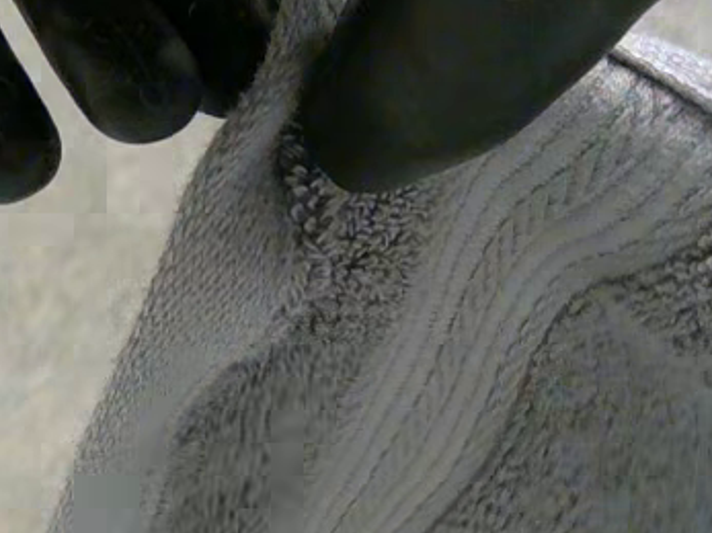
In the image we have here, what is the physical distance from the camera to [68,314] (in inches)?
23.62

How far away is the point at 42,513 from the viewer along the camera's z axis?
595 millimetres

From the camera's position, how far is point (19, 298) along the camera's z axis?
583 mm

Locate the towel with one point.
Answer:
[505, 468]

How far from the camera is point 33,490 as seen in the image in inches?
23.28

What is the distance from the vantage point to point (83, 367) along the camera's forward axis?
1.988ft

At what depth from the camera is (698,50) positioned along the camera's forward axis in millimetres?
883
